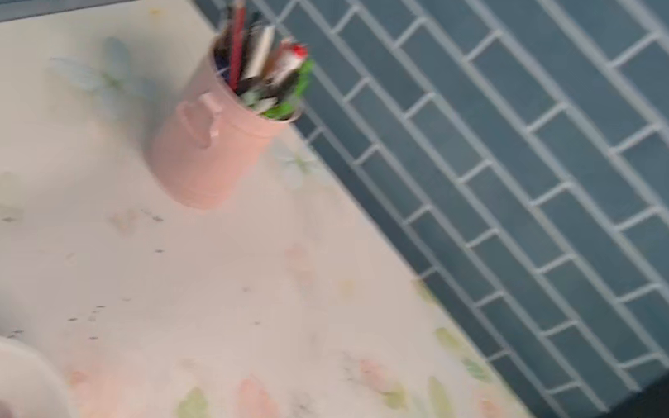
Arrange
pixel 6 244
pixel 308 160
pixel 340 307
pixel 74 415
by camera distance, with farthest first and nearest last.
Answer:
1. pixel 308 160
2. pixel 340 307
3. pixel 6 244
4. pixel 74 415

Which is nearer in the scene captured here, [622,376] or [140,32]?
[140,32]

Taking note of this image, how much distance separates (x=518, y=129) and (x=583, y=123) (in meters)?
0.054

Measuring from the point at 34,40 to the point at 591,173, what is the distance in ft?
1.819

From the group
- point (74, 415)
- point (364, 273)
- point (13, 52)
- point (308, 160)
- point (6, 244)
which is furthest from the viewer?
point (308, 160)

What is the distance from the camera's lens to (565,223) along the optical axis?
663mm

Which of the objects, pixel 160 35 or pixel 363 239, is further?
pixel 363 239

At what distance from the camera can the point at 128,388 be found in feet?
1.209

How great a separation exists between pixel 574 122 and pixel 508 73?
75 millimetres

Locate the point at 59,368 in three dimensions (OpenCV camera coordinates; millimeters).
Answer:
(-185, 102, 339)

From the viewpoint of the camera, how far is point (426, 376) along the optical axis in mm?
626

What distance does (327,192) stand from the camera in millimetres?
691

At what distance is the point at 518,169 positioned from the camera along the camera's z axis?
2.177 ft

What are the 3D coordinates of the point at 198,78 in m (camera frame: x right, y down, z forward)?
(-0.114, -0.099, 0.451)

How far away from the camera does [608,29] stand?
599mm

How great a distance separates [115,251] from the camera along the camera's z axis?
1.382ft

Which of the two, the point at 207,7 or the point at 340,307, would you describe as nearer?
the point at 340,307

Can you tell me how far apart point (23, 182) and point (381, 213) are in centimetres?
45.1

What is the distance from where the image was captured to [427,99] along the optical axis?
0.677 m

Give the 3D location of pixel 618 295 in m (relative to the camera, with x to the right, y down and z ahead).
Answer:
(0.274, 0.087, 0.666)

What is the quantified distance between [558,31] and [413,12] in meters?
0.136

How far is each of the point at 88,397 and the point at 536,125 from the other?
1.659 ft

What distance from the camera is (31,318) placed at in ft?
1.120
